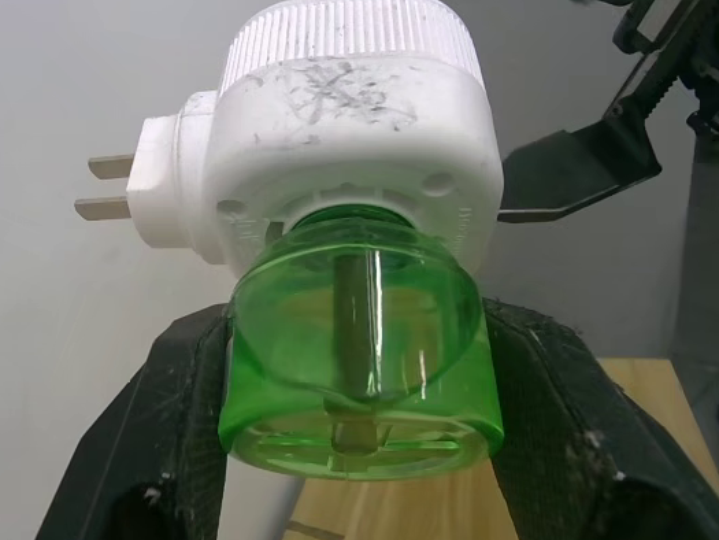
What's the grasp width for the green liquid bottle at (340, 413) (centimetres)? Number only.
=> 3.6
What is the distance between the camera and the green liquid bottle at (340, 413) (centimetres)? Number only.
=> 6.6
